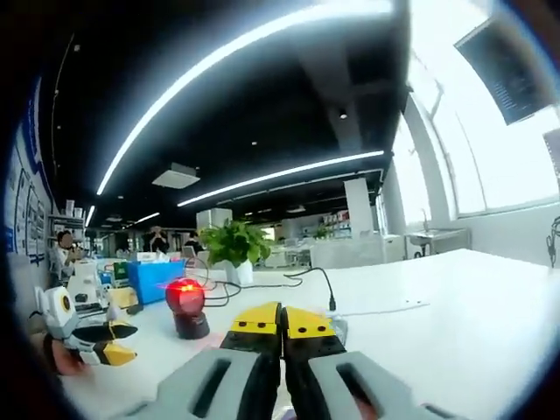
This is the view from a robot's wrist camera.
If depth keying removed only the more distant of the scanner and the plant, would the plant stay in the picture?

no

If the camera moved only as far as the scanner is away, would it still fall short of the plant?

yes

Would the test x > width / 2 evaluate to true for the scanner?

no

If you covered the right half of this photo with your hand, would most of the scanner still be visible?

yes

